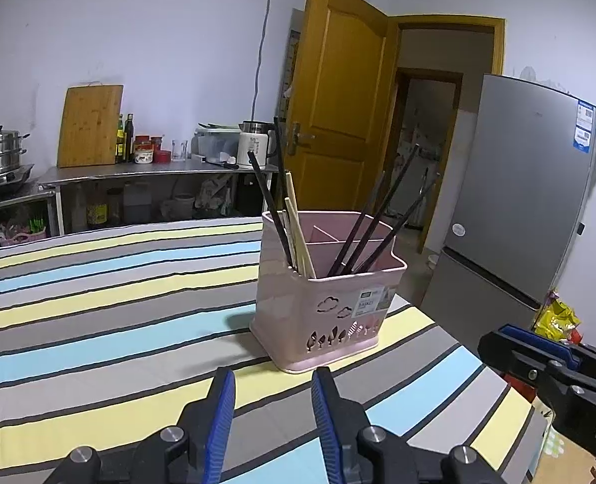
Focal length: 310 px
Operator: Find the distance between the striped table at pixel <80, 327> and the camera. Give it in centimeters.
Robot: 28.6
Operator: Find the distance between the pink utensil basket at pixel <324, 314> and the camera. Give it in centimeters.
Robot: 28.6
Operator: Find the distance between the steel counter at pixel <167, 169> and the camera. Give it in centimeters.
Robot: 126.7
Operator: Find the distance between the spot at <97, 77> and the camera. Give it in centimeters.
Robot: 118.9
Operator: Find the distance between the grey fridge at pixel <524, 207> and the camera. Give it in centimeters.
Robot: 89.1
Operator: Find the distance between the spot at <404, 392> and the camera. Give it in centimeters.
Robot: 29.0
